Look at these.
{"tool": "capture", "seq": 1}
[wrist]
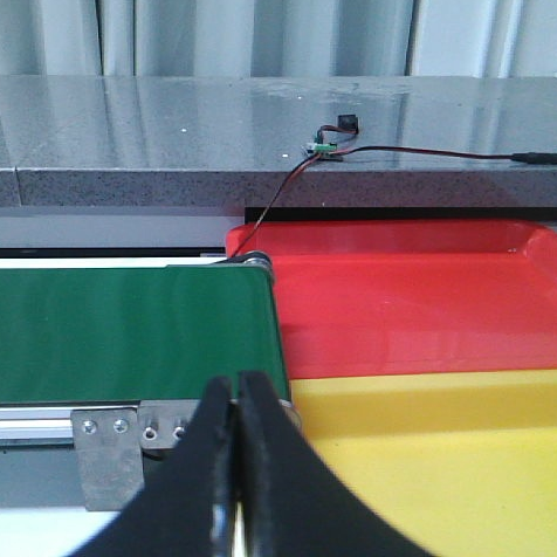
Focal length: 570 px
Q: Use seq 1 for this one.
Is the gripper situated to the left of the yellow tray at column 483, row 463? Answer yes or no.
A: Yes.
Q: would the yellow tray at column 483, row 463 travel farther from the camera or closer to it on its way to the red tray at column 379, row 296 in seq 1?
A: farther
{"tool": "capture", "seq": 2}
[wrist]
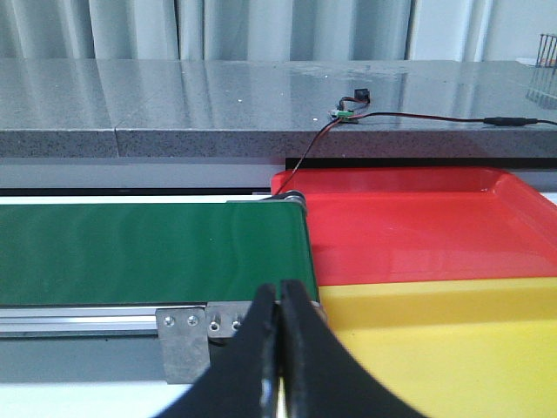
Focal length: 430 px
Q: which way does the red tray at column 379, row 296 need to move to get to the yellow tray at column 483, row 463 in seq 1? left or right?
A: right
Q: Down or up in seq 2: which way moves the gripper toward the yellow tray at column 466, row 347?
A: down
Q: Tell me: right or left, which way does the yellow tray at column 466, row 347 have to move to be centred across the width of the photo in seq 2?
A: left
